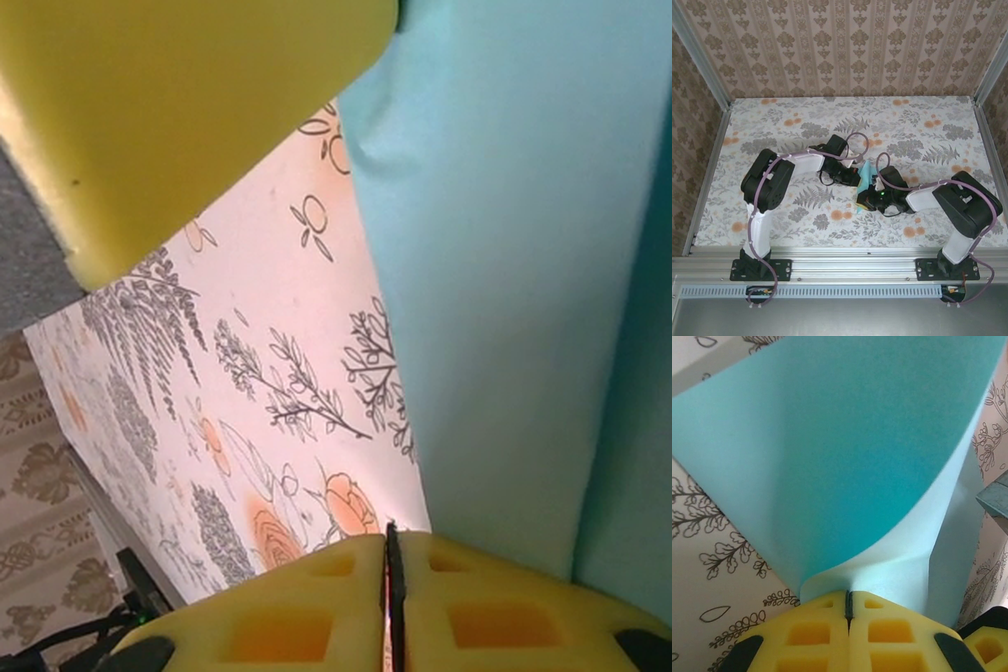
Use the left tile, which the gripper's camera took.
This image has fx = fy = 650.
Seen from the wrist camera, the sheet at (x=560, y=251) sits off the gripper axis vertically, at 5.2 centimetres up.
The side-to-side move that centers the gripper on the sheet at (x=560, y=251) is 1.5 centimetres right.
